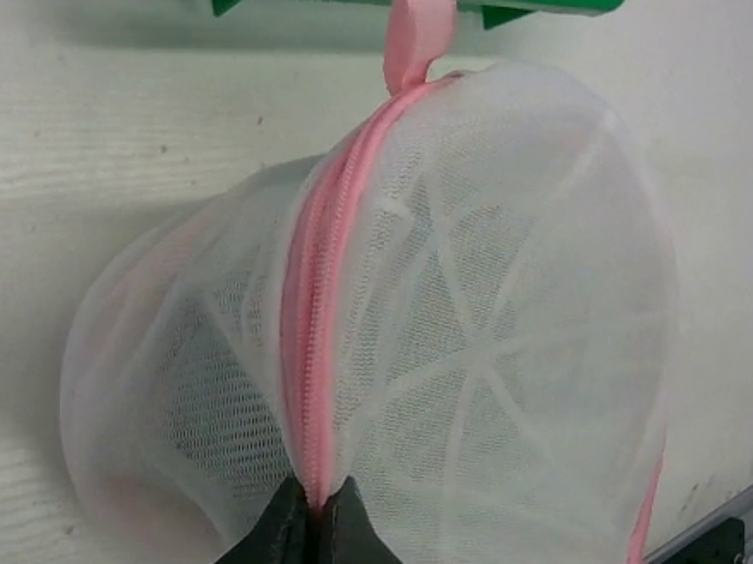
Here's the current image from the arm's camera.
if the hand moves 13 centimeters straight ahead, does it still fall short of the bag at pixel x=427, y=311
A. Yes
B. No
B
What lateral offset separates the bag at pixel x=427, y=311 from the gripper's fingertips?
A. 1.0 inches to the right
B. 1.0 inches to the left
A
